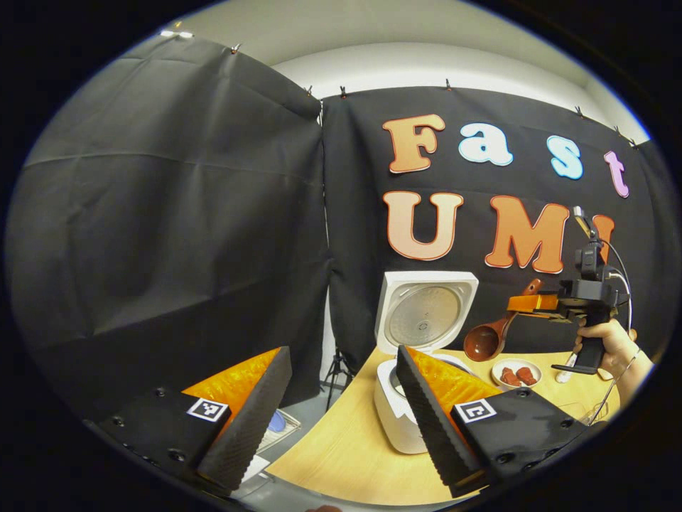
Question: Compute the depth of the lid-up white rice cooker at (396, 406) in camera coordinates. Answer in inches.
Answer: Estimated at 13.3 in.

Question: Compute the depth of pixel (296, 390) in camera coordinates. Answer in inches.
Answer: Estimated at 40.8 in.

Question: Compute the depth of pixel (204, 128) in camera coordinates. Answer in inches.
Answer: Estimated at 18.8 in.

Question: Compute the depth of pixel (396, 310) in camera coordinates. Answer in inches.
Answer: Estimated at 18.1 in.

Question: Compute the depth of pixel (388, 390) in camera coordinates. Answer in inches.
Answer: Estimated at 15.7 in.

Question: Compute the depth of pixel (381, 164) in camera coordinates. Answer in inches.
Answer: Estimated at 36.4 in.

